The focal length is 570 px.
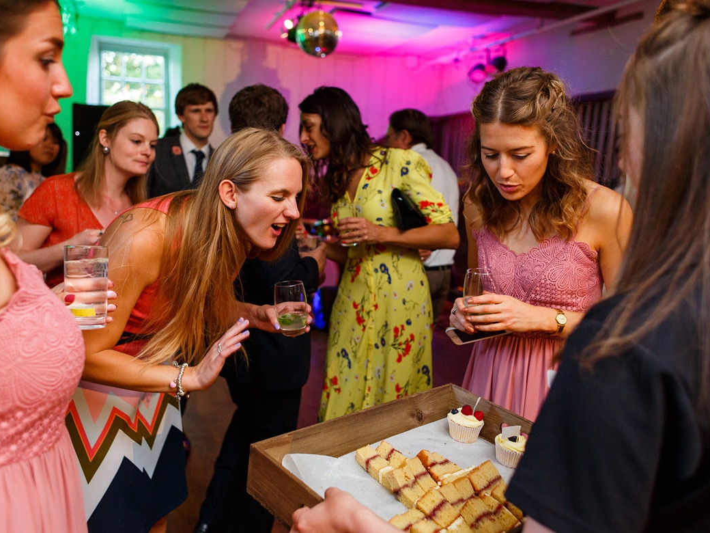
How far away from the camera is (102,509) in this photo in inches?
59.8

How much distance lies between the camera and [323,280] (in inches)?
107

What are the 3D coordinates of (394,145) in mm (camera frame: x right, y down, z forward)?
(368, -1143, 5404)

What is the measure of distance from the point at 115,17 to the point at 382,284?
6.53 meters

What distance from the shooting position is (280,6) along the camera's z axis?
6.68m

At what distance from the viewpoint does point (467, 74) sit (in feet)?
27.6

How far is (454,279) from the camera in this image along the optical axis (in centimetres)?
786

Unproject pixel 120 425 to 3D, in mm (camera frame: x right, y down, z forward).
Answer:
(-671, 454, 1616)

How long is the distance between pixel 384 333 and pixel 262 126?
3.78 ft

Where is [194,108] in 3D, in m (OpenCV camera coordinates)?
(-1.11, -1.09, 3.93)

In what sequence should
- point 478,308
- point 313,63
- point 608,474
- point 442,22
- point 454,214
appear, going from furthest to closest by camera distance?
1. point 313,63
2. point 442,22
3. point 454,214
4. point 478,308
5. point 608,474

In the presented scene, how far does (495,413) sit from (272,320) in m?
0.79

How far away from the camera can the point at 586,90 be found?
6.35m

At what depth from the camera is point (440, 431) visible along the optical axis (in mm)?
1531

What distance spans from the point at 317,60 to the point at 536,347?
25.6ft

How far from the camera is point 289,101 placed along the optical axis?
8.68m

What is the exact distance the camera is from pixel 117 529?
1.53 metres

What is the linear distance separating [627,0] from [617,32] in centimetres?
37

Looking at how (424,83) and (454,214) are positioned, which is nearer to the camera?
(454,214)

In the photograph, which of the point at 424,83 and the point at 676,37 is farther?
the point at 424,83

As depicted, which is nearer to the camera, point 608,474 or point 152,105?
point 608,474

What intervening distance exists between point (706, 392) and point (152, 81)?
8.45 m

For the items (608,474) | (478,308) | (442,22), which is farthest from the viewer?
(442,22)
